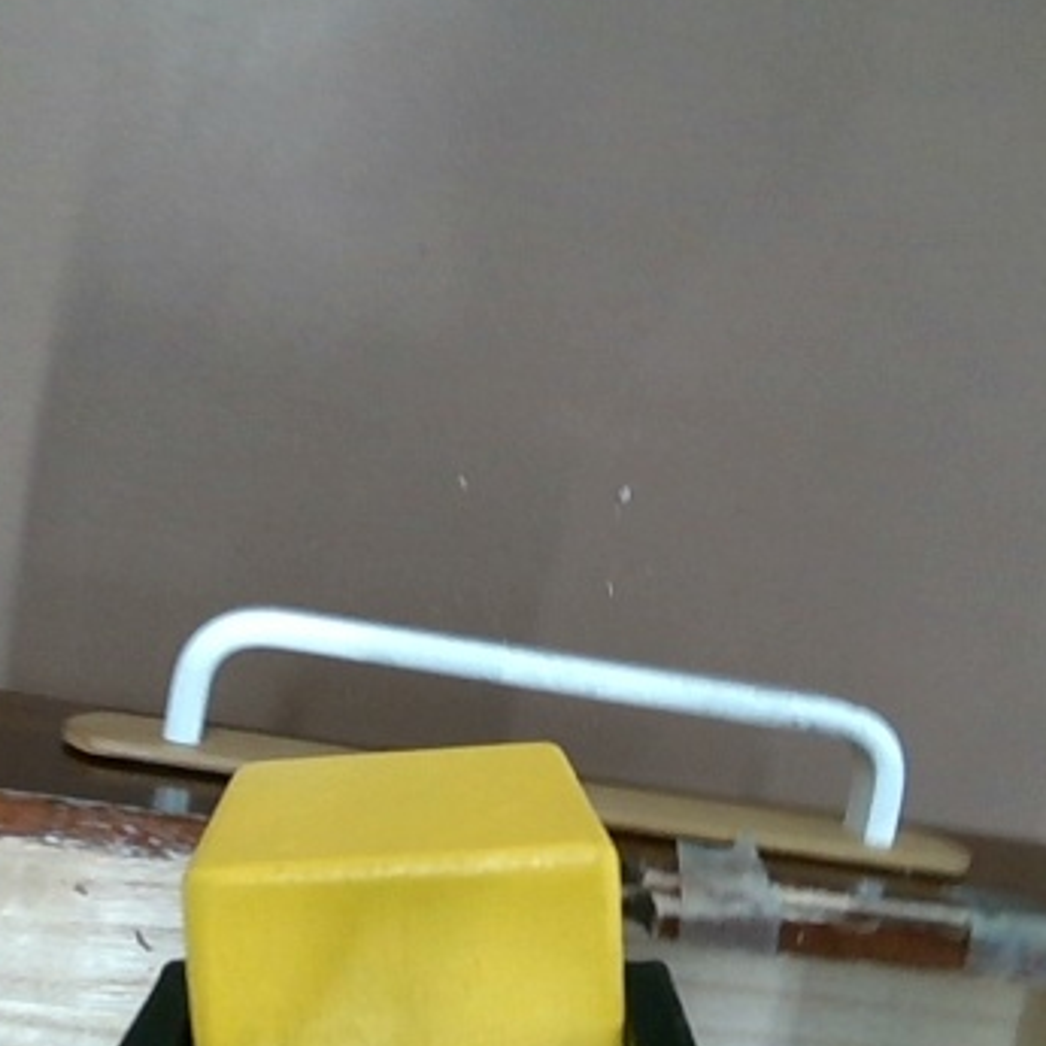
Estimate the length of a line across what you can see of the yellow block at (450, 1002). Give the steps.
Real size ≈ 4.9 cm
Endpoints: (191, 1028), (623, 986)
Size in the image = √((623 − 191)² + (1028 − 986)²) = 434 px
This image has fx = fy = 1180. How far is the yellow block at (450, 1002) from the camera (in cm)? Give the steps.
Depth = focal length × real size / size in the image = 1180 × 4.9 / 434 = 13.3 cm
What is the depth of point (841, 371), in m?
0.403
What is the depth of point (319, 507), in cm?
38.8
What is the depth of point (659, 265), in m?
0.388
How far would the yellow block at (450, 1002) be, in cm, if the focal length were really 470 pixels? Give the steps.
Depth = focal length × real size / size in the image = 470 × 4.9 / 434 = 5.3 cm
